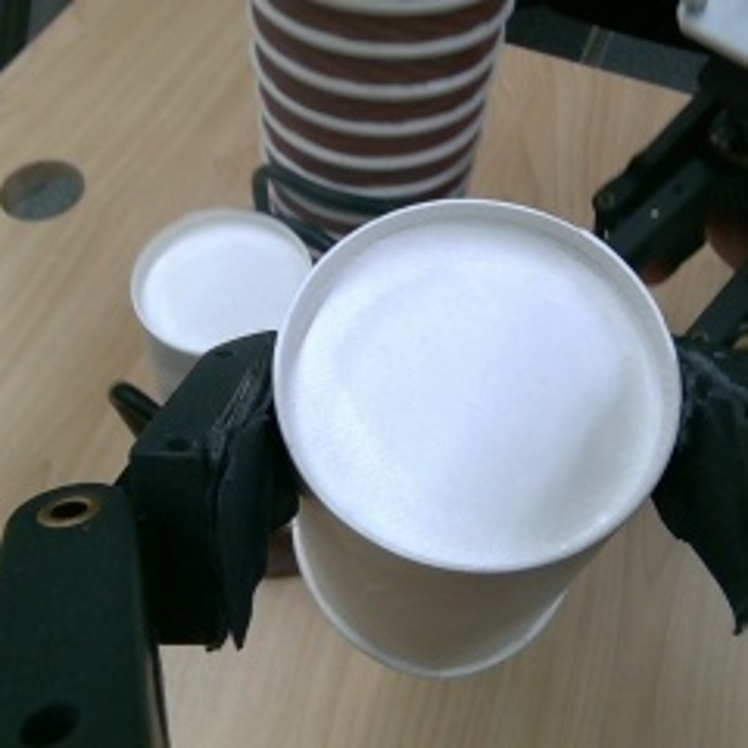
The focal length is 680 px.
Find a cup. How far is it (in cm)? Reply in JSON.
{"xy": [478, 369], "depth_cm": 9.1}
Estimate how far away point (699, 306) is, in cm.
38.9
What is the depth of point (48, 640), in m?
0.052
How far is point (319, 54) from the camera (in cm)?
20.5
